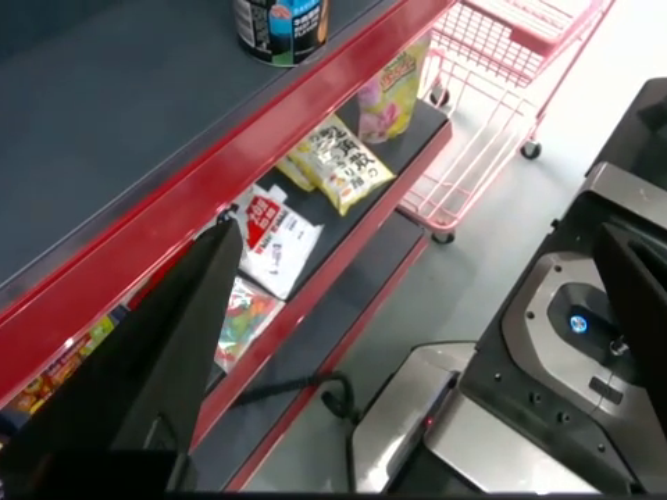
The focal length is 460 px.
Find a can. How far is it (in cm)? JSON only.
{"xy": [282, 25], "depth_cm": 31.0}
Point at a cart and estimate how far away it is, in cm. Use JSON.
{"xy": [502, 39], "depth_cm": 80.1}
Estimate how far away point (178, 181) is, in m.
0.279
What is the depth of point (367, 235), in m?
0.801
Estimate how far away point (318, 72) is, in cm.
34.5
